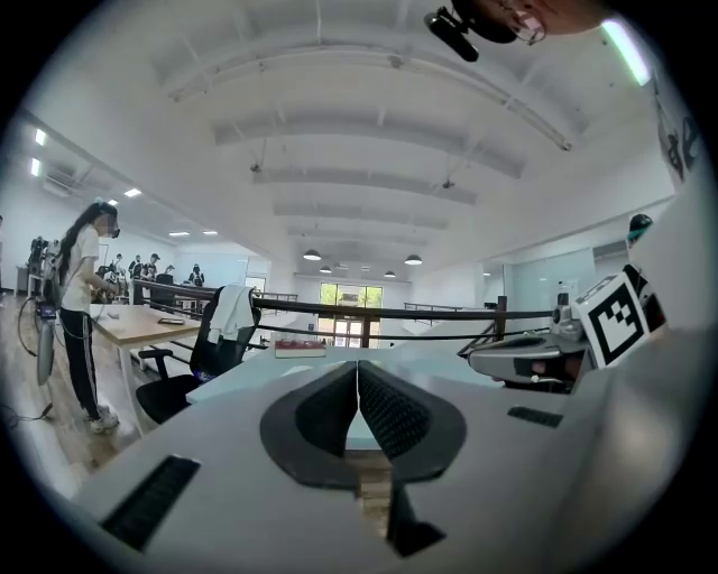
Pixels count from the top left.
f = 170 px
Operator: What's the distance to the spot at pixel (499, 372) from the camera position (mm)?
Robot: about 135 mm
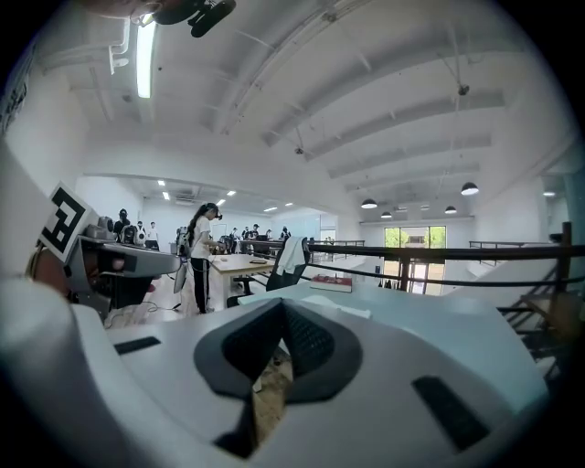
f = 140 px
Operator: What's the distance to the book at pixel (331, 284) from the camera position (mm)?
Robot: about 835 mm
